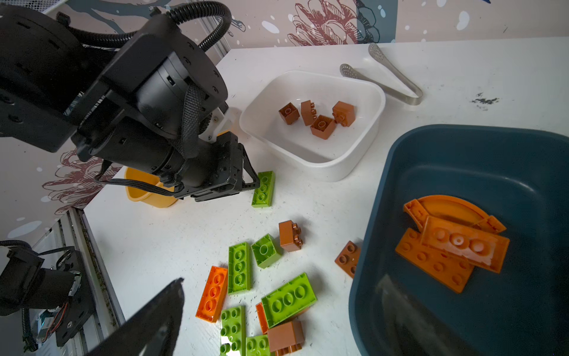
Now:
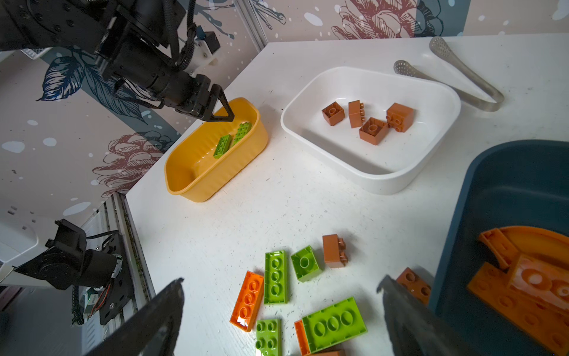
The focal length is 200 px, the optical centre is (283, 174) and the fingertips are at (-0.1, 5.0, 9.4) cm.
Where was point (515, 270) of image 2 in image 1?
[426, 230]
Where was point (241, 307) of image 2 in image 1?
[206, 301]
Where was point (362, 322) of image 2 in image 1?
[313, 292]
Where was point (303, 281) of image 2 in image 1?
[263, 267]
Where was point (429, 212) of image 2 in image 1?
[369, 193]
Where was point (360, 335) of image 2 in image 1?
[312, 305]
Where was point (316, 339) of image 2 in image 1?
[274, 315]
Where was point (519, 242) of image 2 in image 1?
[430, 208]
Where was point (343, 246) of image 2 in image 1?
[298, 230]
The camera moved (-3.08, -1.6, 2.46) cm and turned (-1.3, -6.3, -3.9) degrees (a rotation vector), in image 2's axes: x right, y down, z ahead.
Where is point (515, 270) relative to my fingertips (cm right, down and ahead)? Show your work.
Match in image 1: (426, 230)
Lens distortion: small
Corrected for the turn = (426, 230) rotated by (1.3, 6.3, 3.9) degrees = (456, 241)
Disparity in x = 456 − 515 = -59 px
Pixels from centre = 456 − 283 = 173 px
Depth = (focal length × move right − pixels from centre × move ahead) ÷ disparity = (200 × (-3.08) − 173 × 2.46) ÷ (-59) = (-616 − 425.58) ÷ (-59) = -1041.58 ÷ (-59) = 17.7 cm
Right of the camera ≈ 20.6 cm
Down from the camera ≈ 7.9 cm
From the fingertips = (right, down, depth) − fingertips = (20.6, 7.9, 17.7) − (-0.1, 5.0, 9.4) = (20.7, 2.9, 8.3) cm
Between the fingers? no
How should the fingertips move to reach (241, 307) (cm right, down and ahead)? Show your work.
Match in image 1: (206, 301)
Lens distortion: small
Corrected for the turn = (206, 301) rotated by (1.3, 6.3, 3.9) degrees = (223, 286)
Disparity in y = 286 − 307 = -21 px
Pixels from centre = 286 − 174 = 112 px
Depth = (focal length × move down − pixels from centre × move ahead) ÷ disparity = (200 × (-1.6) − 112 × 2.46) ÷ (-21) = (-320 − 275.52) ÷ (-21) = -595.52 ÷ (-21) = 28.4 cm
Right of the camera ≈ -6.1 cm
Down from the camera ≈ 17.8 cm
From the fingertips = (right, down, depth) − fingertips = (-6.1, 17.8, 28.4) − (-0.1, 5.0, 9.4) = (-6.0, 12.8, 19.0) cm
Between the fingers? no
